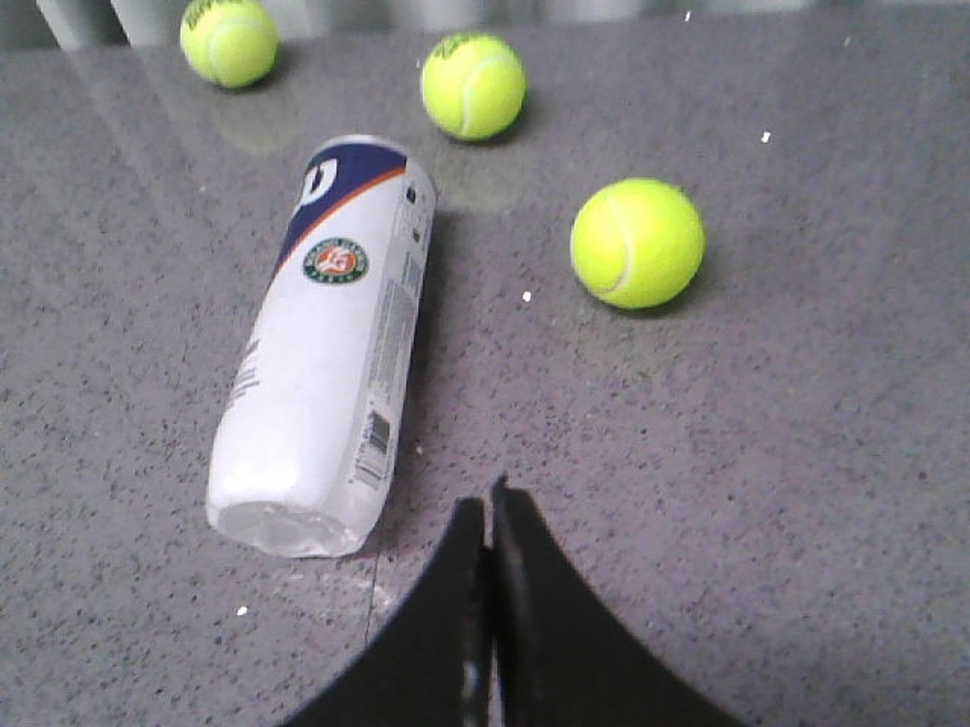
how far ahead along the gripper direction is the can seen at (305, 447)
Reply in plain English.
Looks like 15.1 centimetres.
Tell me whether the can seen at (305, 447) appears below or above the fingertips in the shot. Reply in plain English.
In the shot, the can seen at (305, 447) is above the fingertips.
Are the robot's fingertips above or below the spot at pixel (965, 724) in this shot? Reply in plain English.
The robot's fingertips appear above the spot at pixel (965, 724) in the shot.
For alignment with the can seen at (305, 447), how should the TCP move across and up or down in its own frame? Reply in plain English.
It's 7.0 centimetres left and 6.3 centimetres down.
